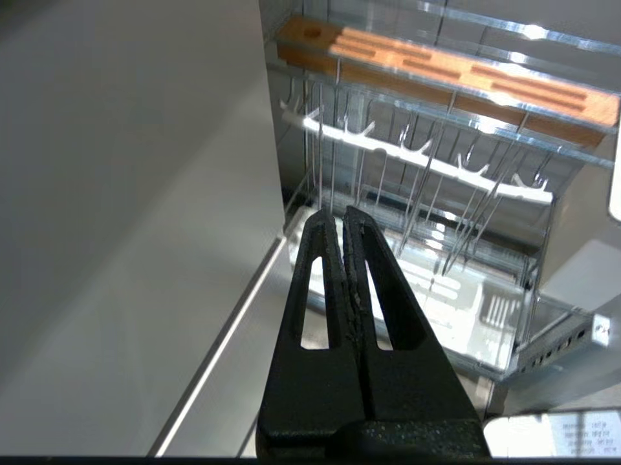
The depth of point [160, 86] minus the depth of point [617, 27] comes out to -28.6 cm.
